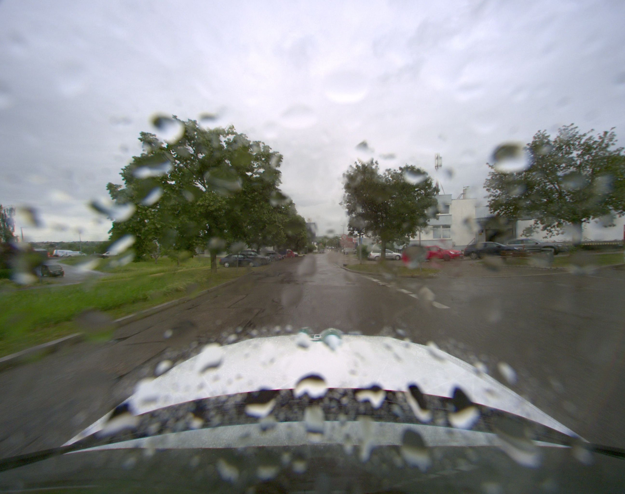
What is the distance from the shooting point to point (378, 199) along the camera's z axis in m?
13.0

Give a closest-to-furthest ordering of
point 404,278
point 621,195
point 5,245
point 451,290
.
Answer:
point 451,290
point 404,278
point 621,195
point 5,245

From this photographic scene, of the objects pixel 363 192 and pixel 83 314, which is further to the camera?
pixel 363 192

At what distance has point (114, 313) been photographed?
17.8 ft

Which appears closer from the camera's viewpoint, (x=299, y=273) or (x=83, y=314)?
(x=83, y=314)

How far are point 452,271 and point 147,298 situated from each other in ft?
45.0

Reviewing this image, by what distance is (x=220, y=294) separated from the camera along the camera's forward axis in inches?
313

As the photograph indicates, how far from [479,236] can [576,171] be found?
62.2 feet

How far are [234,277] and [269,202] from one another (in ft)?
17.5

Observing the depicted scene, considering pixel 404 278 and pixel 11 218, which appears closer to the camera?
pixel 404 278

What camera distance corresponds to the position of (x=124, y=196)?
11849 mm

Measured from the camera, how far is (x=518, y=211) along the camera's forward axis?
1433cm

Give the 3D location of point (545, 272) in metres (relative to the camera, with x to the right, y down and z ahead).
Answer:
(9.94, 1.15, 10.18)

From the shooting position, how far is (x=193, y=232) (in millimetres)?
11071

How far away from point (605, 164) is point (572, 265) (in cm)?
707

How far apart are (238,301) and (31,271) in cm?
4852

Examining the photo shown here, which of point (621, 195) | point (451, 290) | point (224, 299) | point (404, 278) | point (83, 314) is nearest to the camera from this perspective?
point (83, 314)

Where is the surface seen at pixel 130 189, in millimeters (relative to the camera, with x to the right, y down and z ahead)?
(-9110, -2718, 11418)

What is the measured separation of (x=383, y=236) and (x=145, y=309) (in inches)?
512

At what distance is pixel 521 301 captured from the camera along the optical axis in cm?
602

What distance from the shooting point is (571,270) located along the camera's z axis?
10.2 metres

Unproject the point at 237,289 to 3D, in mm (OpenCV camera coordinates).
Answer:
(-3074, 1667, 9024)

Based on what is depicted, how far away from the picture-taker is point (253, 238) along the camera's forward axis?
29.1m
